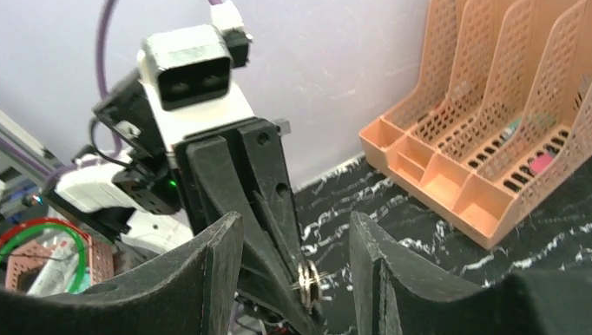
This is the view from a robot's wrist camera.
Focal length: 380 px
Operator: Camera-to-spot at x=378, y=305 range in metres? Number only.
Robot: 0.084
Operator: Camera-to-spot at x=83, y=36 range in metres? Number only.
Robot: 0.597
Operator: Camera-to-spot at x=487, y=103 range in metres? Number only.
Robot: 0.704
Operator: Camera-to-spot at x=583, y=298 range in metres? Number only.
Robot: 0.031
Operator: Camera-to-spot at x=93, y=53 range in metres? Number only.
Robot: 0.615
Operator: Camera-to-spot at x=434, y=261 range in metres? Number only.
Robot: 0.644
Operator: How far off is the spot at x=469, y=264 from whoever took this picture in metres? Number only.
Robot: 0.619
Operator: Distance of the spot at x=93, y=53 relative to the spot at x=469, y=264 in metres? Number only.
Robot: 0.706
